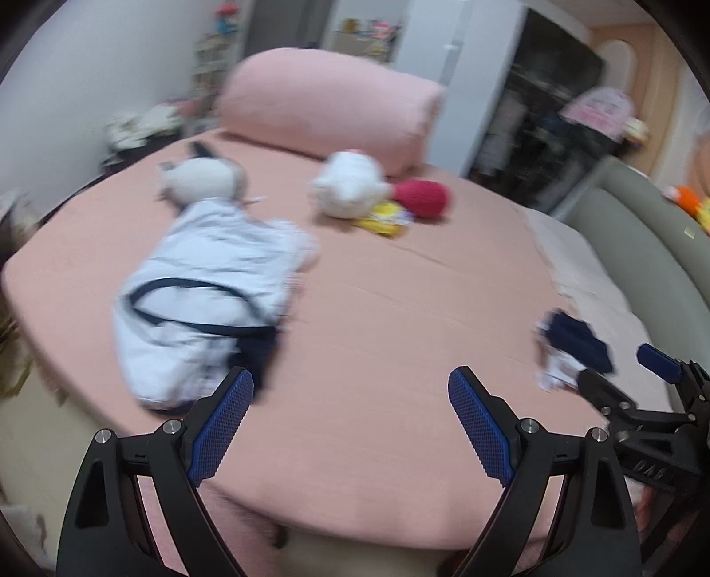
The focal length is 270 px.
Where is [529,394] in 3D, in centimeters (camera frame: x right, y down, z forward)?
(33.6, 18.4, 41.1)

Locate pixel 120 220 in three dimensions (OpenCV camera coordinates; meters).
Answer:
(-0.540, -0.177, 0.468)

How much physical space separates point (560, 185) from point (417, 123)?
197.8 centimetres

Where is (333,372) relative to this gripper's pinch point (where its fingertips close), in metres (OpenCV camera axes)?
(-0.020, 0.070, 0.235)

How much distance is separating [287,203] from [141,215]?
371 millimetres

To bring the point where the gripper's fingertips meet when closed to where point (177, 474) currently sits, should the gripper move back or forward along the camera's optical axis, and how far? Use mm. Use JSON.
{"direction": "back", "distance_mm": 80}

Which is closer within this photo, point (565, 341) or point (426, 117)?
point (565, 341)

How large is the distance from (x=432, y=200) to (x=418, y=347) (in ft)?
1.473

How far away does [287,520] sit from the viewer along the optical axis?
217 mm

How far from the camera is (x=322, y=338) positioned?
402mm

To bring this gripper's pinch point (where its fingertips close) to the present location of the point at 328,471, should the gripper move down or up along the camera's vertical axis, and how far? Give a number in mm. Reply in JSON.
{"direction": "down", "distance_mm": 166}

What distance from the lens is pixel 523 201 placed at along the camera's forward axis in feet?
6.551

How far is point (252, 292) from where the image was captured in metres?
0.370

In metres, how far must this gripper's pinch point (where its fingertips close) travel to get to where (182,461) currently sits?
0.088

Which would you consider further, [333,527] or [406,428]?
[406,428]

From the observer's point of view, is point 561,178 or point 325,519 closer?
point 325,519

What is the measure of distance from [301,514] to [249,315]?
25.2 cm

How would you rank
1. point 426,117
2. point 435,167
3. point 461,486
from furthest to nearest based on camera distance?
point 435,167, point 426,117, point 461,486

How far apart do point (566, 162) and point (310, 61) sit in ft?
7.360

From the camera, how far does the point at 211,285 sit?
0.340 metres

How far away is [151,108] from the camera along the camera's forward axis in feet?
4.551

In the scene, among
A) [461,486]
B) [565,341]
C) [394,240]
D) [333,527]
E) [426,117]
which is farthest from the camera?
[426,117]

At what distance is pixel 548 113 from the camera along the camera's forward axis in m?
1.431

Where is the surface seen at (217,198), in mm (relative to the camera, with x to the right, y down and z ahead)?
(-267, -198, 493)

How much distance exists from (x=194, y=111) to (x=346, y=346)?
7.859 ft

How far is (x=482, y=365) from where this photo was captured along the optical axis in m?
0.436

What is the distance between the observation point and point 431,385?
0.387m
